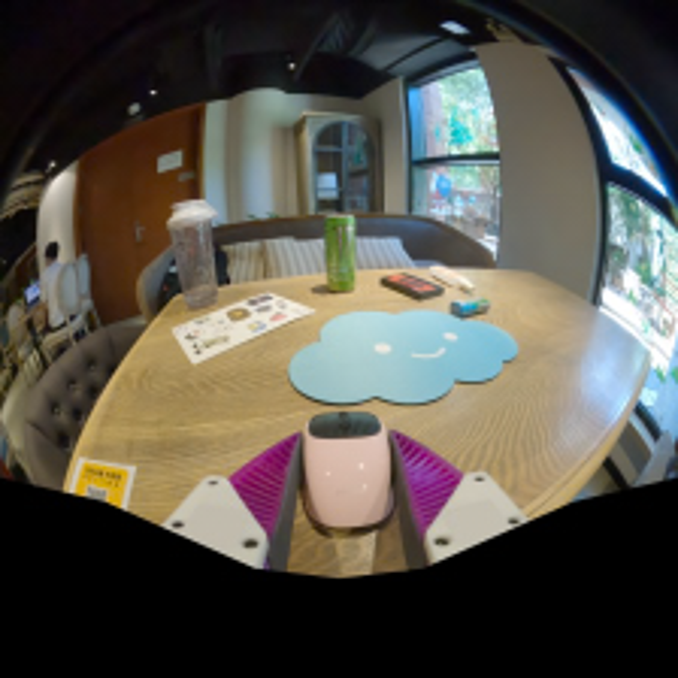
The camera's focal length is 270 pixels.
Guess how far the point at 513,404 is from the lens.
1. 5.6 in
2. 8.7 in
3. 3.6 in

2

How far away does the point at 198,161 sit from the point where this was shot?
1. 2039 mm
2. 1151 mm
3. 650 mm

1

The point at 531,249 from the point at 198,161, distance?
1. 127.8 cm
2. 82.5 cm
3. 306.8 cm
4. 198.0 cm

3

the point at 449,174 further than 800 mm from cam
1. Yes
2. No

1

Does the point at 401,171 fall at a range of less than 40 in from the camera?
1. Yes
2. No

2

